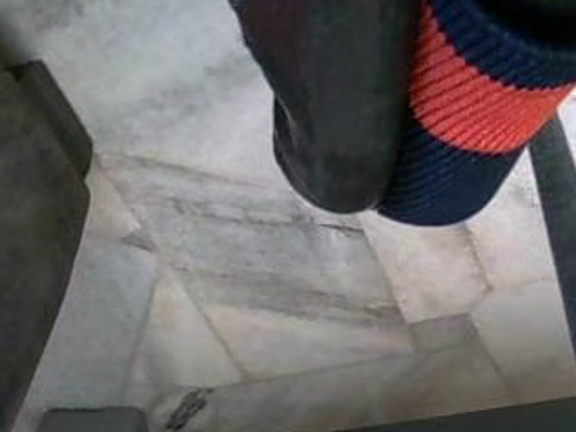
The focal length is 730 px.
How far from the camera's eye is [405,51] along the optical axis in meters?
0.07

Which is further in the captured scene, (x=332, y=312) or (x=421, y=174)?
(x=332, y=312)

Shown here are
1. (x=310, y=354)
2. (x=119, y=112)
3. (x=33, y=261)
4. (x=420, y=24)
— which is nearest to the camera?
(x=420, y=24)

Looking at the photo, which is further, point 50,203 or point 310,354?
point 310,354

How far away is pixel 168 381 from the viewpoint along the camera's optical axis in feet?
3.79

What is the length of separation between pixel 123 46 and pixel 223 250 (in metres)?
0.29

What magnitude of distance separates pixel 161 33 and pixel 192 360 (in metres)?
0.52

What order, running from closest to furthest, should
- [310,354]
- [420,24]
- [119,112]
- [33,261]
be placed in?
[420,24], [33,261], [119,112], [310,354]

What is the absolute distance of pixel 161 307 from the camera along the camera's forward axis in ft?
3.45

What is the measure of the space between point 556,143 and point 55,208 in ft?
1.89

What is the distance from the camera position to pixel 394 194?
8.9cm

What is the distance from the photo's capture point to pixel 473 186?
0.08 meters

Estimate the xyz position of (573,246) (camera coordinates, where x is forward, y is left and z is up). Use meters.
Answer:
(0.242, -0.097, -0.010)

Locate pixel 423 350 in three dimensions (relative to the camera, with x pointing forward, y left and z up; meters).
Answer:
(1.049, -0.198, -0.195)

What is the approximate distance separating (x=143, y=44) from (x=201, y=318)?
0.41 m

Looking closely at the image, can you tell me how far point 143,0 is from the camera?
782 mm

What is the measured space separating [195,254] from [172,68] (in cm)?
26.4

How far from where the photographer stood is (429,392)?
3.624ft

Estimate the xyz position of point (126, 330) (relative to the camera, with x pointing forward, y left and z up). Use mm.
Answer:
(1092, 230, -166)

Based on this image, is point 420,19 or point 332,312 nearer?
point 420,19

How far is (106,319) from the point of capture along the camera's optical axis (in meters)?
1.08

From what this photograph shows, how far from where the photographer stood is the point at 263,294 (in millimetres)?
1014

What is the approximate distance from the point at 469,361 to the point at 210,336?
37.9cm
